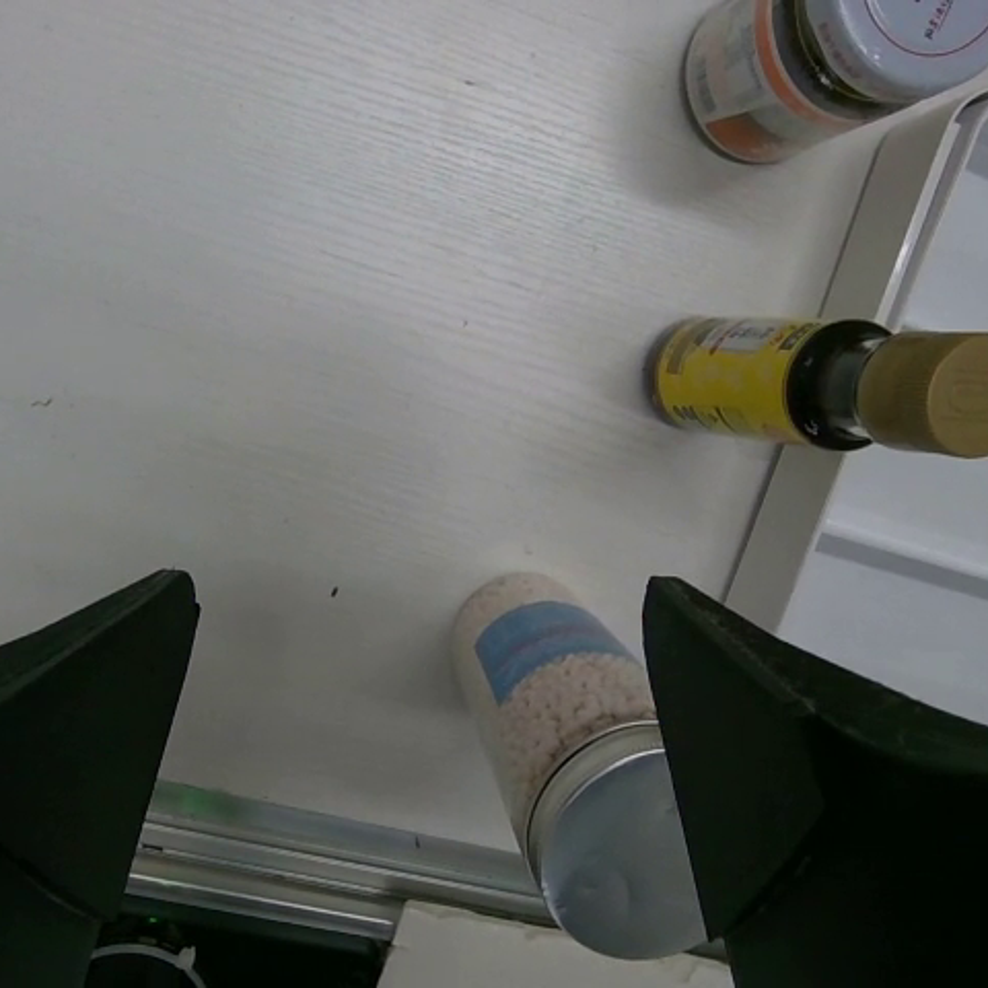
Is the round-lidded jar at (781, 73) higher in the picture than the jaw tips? yes
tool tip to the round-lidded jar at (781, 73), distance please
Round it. about 20 cm
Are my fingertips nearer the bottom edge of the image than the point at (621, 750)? no
